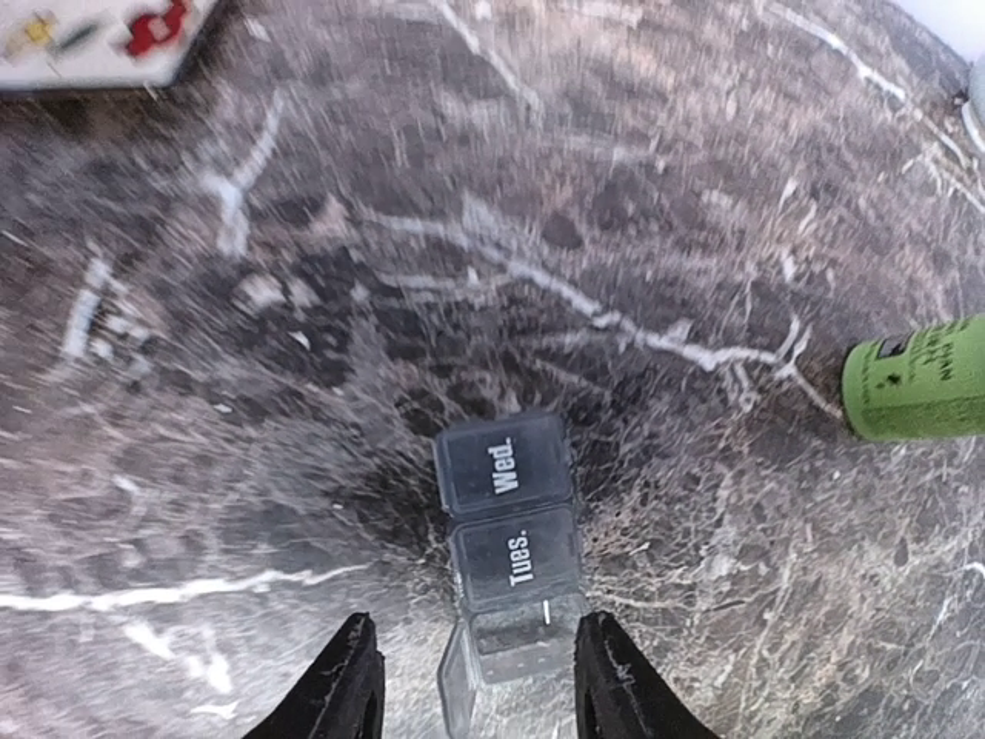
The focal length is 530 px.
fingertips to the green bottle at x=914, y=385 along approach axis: 8.6 cm
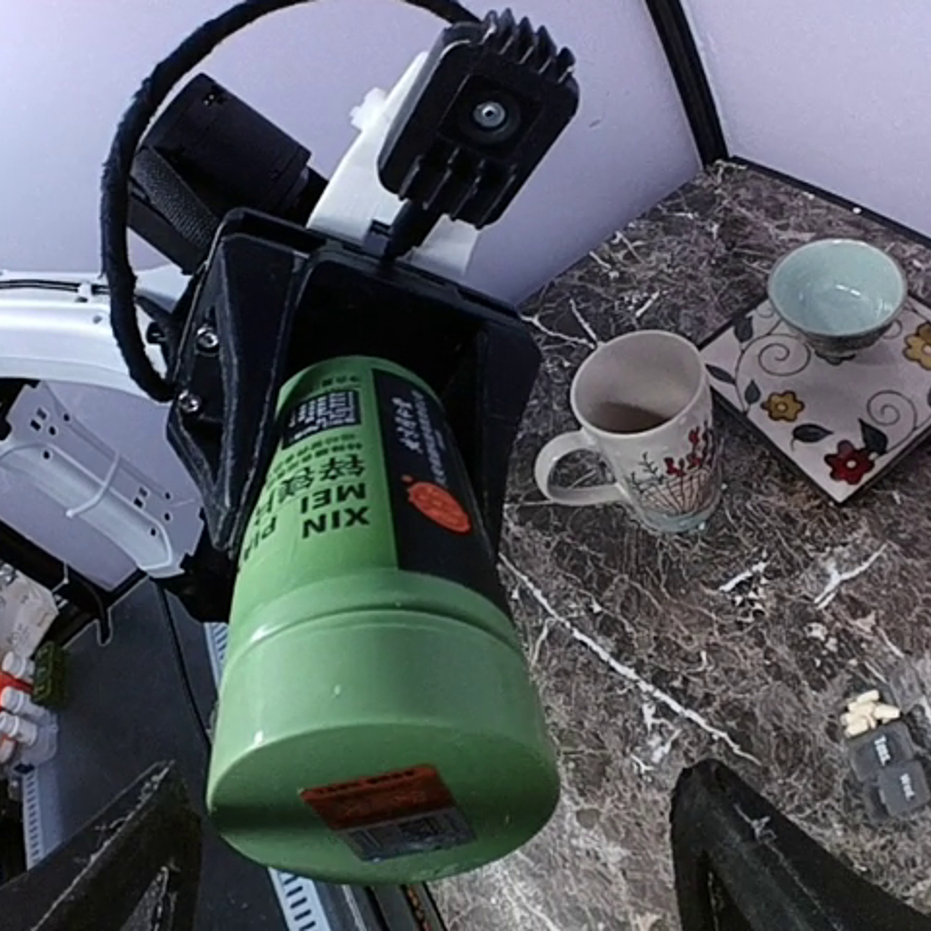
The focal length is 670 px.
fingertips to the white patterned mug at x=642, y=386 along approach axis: 37.2 cm
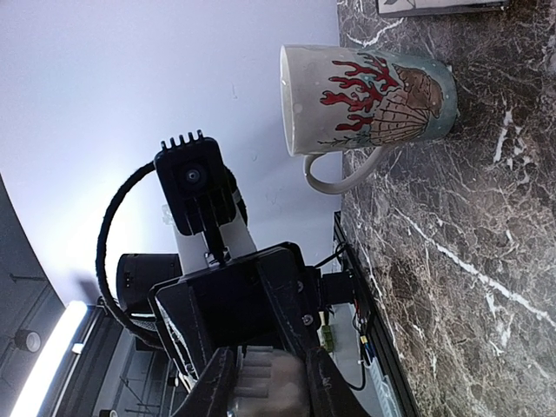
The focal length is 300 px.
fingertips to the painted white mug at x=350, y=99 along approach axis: 14.2 cm
